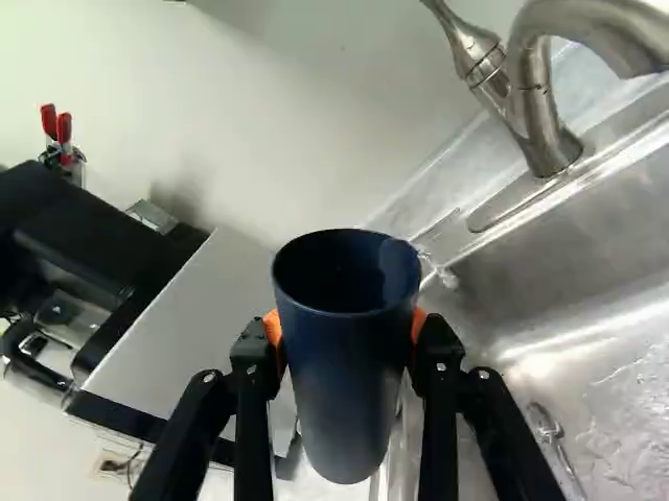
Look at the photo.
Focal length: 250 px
What is the distance between the camera and the point at (358, 216)? A rough figure will do.
Answer:
54 centimetres.
How far does the camera sit from the point at (557, 14)? A rough figure will do.
Answer:
12 centimetres.
Compute the depth difference, the point at (275, 60) minus the point at (354, 243). A rough figure will do.
Answer:
22 centimetres.
Where along the depth axis is the point at (500, 200), counting from the camera? A rough figure will do.
Answer:
36 centimetres.
Kindly provide the distance between the point at (583, 289) and the point at (354, 243). A rough figure will do.
Answer:
39 centimetres.
Not the pixel distance, the real one: how far is the point at (557, 14) from the point at (500, 200)? A rough figure will do.
Answer:
27 centimetres.
Report the point-to-point distance between the point at (358, 216) and the point at (418, 43). A rough figure will do.
Answer:
30 centimetres.
Tell me how far into the scene the point at (418, 43) sits, measured from the camera. A rough figure will do.
Answer:
34 centimetres.
